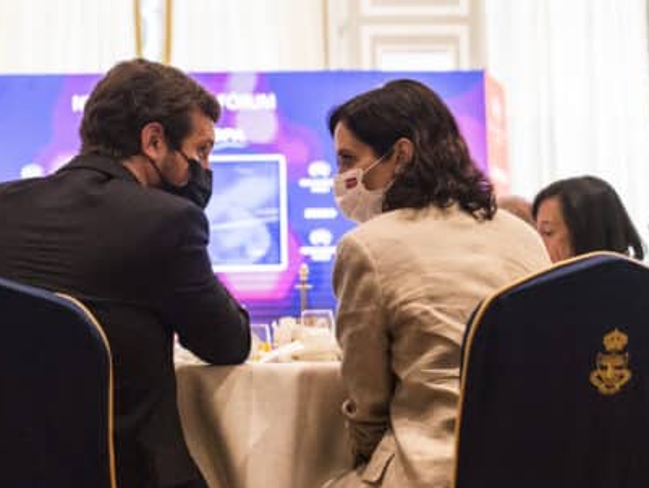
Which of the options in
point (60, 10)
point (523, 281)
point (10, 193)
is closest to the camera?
point (523, 281)

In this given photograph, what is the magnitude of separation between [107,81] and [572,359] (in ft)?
3.06

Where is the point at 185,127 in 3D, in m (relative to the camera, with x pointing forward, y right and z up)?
(1.81, -0.24, 0.20)

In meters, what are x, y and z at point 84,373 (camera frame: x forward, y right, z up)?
(1.36, -0.31, -0.17)

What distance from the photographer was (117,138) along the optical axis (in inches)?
69.4

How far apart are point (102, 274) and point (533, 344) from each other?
614mm

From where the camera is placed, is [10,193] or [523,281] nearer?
[523,281]

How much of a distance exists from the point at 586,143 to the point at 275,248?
267cm

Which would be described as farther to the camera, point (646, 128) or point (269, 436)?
point (646, 128)

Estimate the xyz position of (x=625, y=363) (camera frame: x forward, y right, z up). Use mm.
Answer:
(1356, 384, -153)

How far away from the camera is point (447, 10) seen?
7.71 m

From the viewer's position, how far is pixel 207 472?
5.64ft

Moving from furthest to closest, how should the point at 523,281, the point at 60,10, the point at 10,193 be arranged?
the point at 60,10
the point at 10,193
the point at 523,281

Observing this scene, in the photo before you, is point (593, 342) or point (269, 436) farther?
point (269, 436)

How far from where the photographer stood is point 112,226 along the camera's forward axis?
152 centimetres

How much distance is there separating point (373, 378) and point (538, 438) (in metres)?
0.31

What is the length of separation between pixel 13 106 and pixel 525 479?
515 cm

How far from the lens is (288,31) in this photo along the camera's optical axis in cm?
743

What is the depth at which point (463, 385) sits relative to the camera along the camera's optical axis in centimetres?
134

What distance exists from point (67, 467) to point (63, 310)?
213mm

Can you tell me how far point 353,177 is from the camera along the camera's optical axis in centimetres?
189

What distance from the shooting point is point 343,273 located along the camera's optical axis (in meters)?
1.63

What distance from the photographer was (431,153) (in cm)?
176
